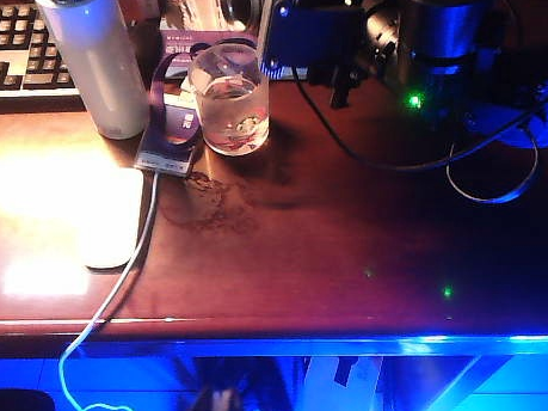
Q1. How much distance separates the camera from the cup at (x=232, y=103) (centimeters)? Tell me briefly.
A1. 51.1 centimetres from the camera.

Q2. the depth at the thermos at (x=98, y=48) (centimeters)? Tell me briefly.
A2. Roughly 49.1 centimetres.

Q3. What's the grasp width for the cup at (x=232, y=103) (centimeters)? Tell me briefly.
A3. roughly 7.1 centimetres

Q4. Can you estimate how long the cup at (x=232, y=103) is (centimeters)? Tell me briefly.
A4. 11.6 centimetres, roughly.

